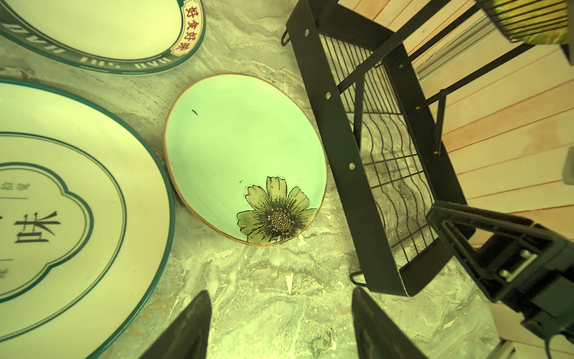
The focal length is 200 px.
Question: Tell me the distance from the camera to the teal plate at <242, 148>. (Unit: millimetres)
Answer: That's 247 mm.

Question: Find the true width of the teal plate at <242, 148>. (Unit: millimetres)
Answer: Close to 195 mm.

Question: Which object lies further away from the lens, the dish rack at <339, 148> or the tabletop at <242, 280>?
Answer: That would be the dish rack.

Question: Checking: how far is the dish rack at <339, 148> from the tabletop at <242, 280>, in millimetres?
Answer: Roughly 191 mm.

